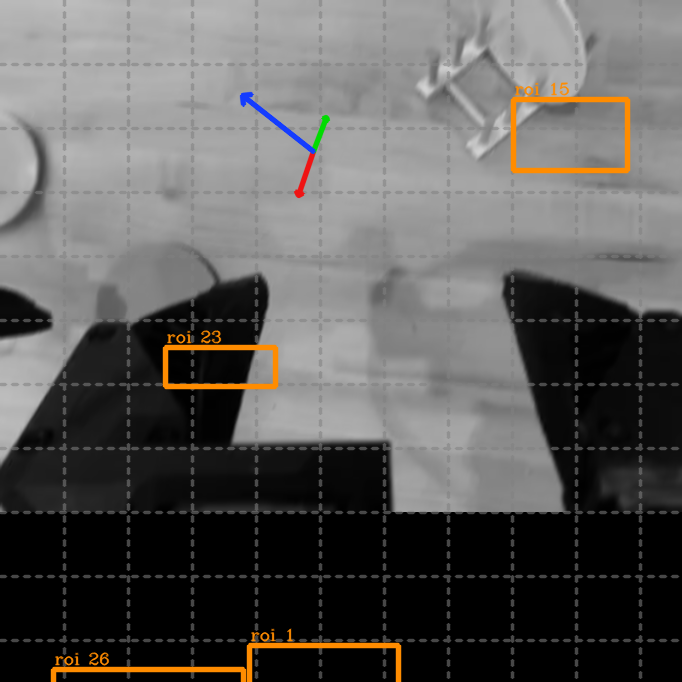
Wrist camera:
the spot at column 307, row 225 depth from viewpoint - 468 millimetres
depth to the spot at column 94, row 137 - 503 millimetres
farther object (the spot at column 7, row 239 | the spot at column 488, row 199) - the spot at column 7, row 239
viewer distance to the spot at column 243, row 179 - 478 millimetres
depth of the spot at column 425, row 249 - 450 millimetres
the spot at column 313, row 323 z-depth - 463 millimetres
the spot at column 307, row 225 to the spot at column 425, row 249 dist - 107 millimetres
